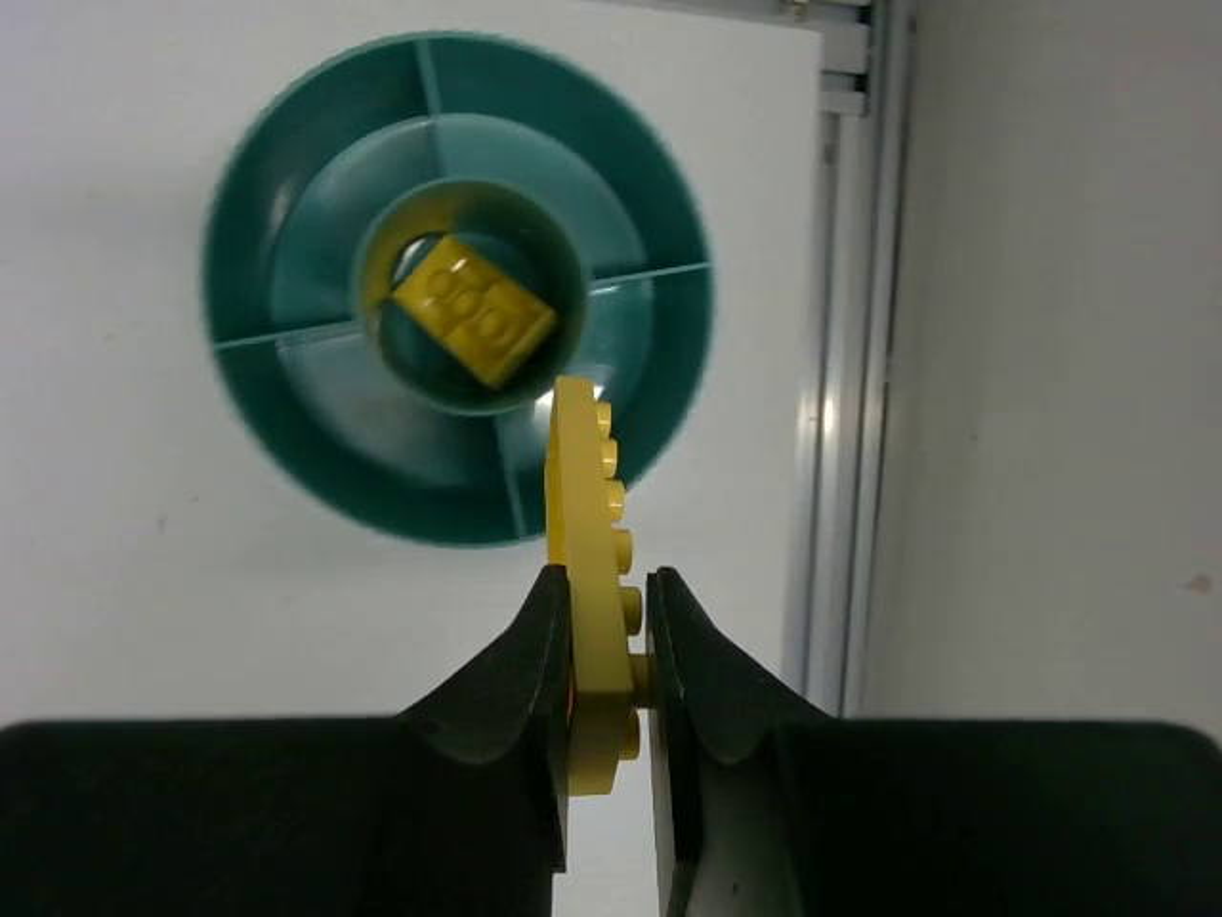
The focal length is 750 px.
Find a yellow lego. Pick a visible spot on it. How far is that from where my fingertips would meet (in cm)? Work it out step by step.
Where the fingertips would meet: pixel (610, 577), depth ~ 14.9 cm
Yellow lego: pixel (472, 310), depth ~ 24.6 cm
Forward = object depth - fingertip depth = 24.6 - 14.9 = 9.7 cm
Right of the fingertips ~ -4.7 cm
Down from the fingertips ~ -7.3 cm
Total distance = sqrt(forward**2 + right**2 + down**2) = sqrt(9.7**2 + (-4.7)**2 + (-7.3)**2) = 13.0 cm
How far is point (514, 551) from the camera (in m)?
0.330
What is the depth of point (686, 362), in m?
0.248
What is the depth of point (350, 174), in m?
0.268
